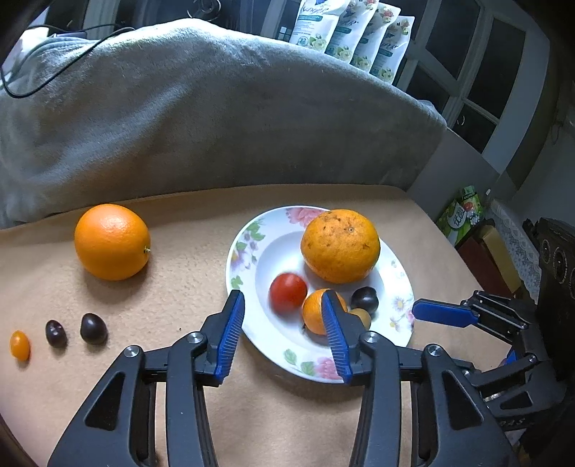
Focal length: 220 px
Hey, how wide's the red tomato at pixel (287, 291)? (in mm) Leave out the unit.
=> 30
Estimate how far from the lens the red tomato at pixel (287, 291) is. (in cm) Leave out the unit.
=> 16.4
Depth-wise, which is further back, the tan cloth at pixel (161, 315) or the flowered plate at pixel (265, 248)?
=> flowered plate
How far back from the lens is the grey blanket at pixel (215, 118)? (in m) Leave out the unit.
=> 0.174
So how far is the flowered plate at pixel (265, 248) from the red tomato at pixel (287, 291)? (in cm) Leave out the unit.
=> 5.5
